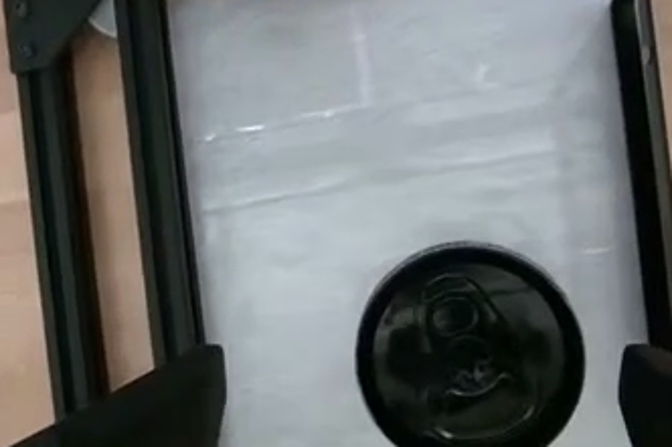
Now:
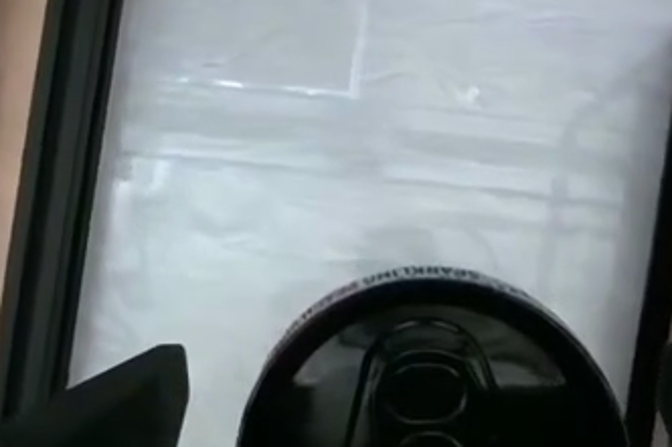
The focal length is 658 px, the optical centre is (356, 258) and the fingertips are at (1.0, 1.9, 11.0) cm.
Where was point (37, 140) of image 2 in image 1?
[147, 233]
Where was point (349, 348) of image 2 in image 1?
[402, 309]
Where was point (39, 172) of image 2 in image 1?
[154, 255]
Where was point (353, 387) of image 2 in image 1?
[412, 325]
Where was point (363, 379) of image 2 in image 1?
[416, 319]
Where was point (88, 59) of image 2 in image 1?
[167, 166]
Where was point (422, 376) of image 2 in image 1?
[448, 306]
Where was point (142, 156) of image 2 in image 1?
[222, 219]
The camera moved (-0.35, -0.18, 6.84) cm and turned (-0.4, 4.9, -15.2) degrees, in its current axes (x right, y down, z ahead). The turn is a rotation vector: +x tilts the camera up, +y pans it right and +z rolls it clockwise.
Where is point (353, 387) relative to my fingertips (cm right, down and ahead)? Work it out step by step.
Match in image 1: (412, 325)
Lens distortion: small
Corrected for the turn = (412, 325) rotated by (0.4, -4.9, 15.2) degrees = (337, 325)
Parallax in y = 325 - 387 = -62 px
Pixels from centre = 325 - 258 = 67 px
Depth = (focal length * move down - pixels from centre * move ahead) / parallax = (658 * (-0.18) - 67 * 6.84) / (-62) = (-118.44 - 458.28) / (-62) = -576.72 / (-62) = 9.3 cm
Right of the camera = (x - centre x) * depth / focal length = (353 - 356) * 9.3 / 658 = 0.0 cm
Down from the camera = (y - centre y) * depth / focal length = (387 - 258) * 9.3 / 658 = 1.8 cm
From the fingertips = (right, down, depth) - fingertips = (0.0, 1.8, 9.3) - (1.0, 1.9, 11.0) = (-1.0, -0.1, -1.7) cm
Between the fingers? yes
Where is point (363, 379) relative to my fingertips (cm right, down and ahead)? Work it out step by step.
Match in image 1: (416, 319)
Lens distortion: small
Corrected for the turn = (416, 319) rotated by (0.4, -4.9, 15.2) degrees = (343, 320)
Parallax in y = 320 - 379 = -59 px
Pixels from centre = 320 - 258 = 62 px
Depth = (focal length * move down - pixels from centre * move ahead) / parallax = (658 * (-0.18) - 62 * 6.84) / (-59) = (-118.44 - 424.08) / (-59) = -542.52 / (-59) = 9.2 cm
Right of the camera = (x - centre x) * depth / focal length = (363 - 356) * 9.2 / 658 = 0.1 cm
Down from the camera = (y - centre y) * depth / focal length = (379 - 258) * 9.2 / 658 = 1.7 cm
From the fingertips = (right, down, depth) - fingertips = (0.1, 1.7, 9.2) - (1.0, 1.9, 11.0) = (-0.9, -0.2, -1.8) cm
Between the fingers? yes
